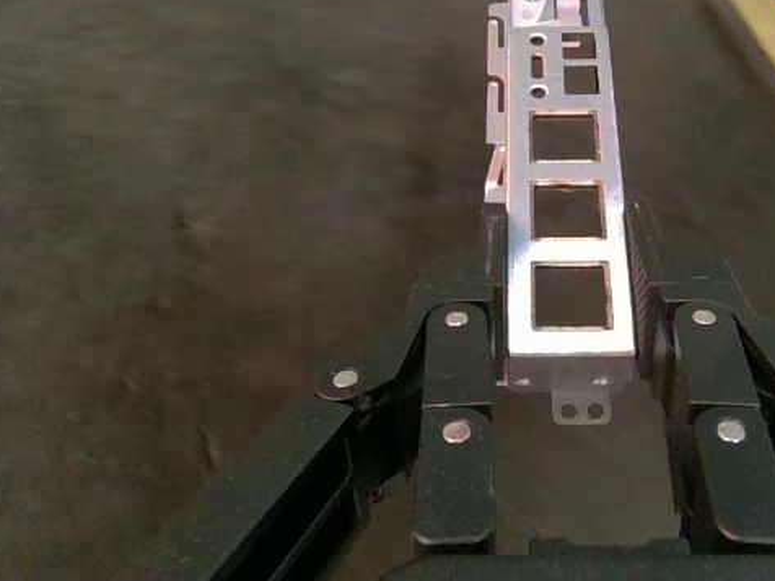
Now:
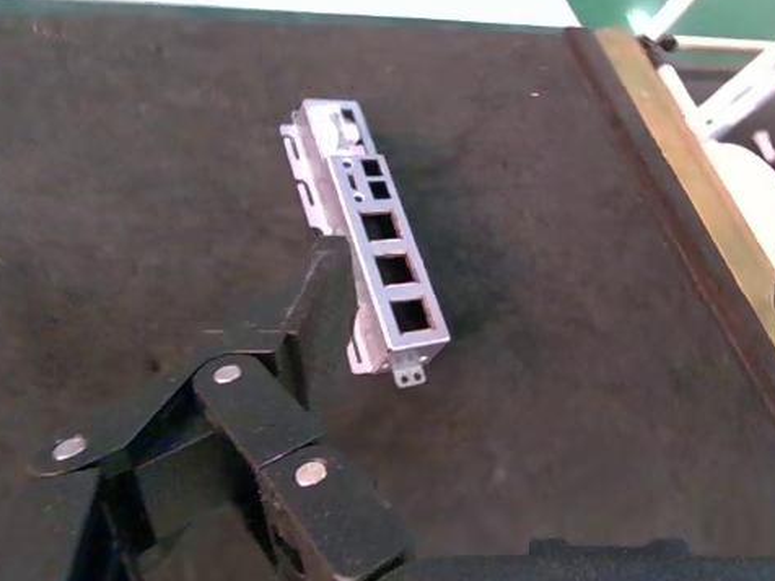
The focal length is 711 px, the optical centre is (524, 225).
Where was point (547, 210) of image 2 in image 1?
[635, 100]
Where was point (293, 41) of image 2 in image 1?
out of view
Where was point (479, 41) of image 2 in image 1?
out of view
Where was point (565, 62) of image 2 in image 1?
out of view
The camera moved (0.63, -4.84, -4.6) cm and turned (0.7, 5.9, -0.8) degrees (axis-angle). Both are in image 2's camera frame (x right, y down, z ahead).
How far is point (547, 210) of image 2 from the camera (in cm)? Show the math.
In image 1: (635, 100)
Lens distortion: small
Corrected for the turn = (635, 100) rotated by (-0.7, -5.9, 0.8) degrees = (562, 111)
Parallax in y = 111 - 210 = -99 px
Pixels from centre = 111 - 225 = -114 px
Depth = (focal length * move down - pixels from centre * move ahead) / parallax = (711 * (-4.84) - (-114) * (-4.6)) / (-99) = (-3441.24 - 524.4) / (-99) = -3965.64 / (-99) = 40.1 cm
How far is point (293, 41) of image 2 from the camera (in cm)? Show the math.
In image 1: out of view, so can't triangulate
Estimated depth ≈ 35.9 cm
